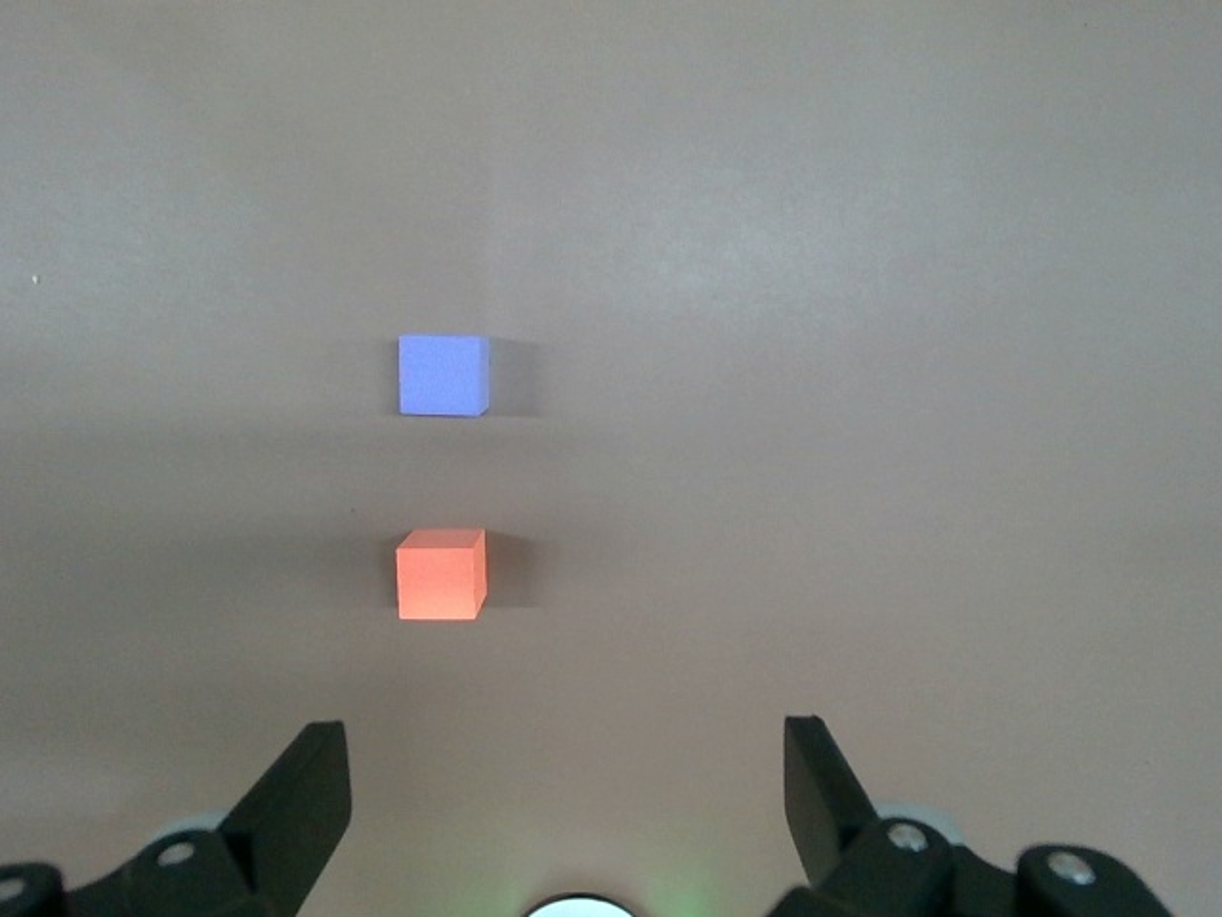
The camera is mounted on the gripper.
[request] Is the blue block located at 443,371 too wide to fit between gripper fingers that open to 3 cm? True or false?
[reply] True.
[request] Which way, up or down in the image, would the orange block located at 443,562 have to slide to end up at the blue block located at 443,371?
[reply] Up.
